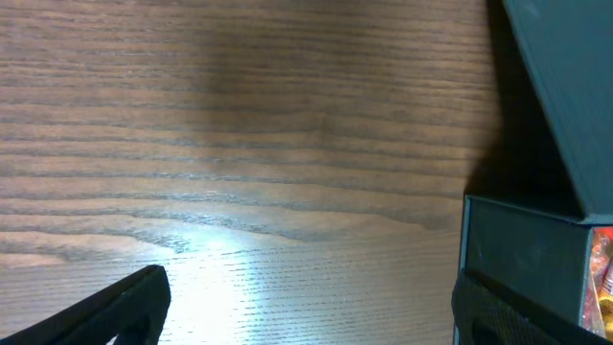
- 3D distance between point (474, 307) and the container at pixel (522, 240): 11.4 centimetres
- the container at pixel (522, 240) depth value: 17.1 centimetres
- point-to-point distance point (288, 225)–point (537, 285): 13.9 centimetres
- Euclidean point (287, 327)–point (223, 301): 4.5 centimetres
- point (474, 307) distance from lens: 8.3 centimetres
- point (223, 301) z-depth: 19.4 centimetres
- which nearer point (485, 314) or point (288, 225): point (485, 314)
- point (287, 327) range from camera: 20.3 centimetres
